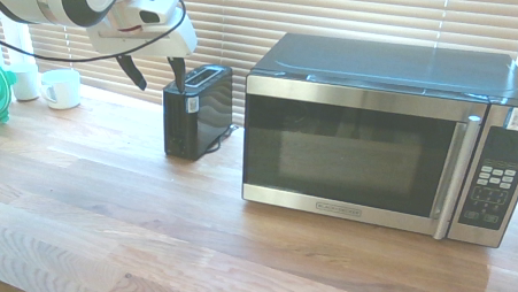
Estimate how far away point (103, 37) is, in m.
0.788
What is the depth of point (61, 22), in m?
0.620
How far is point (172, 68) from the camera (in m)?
0.809
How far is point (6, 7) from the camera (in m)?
0.641
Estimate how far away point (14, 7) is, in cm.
63.4
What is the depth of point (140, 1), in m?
0.694
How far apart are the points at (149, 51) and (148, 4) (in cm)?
10.1
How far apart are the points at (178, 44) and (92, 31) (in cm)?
16.0
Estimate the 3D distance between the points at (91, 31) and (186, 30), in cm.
17.9
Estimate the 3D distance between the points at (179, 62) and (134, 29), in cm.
9.9
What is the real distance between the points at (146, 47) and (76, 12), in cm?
19.0
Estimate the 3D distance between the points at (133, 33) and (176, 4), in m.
0.099
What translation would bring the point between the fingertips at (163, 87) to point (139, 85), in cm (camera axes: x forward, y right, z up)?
0.1, -4.7, 0.5
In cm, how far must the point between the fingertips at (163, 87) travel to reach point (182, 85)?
5.4
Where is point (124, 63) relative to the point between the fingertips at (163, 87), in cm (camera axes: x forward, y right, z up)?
-3.8, -6.7, 3.7
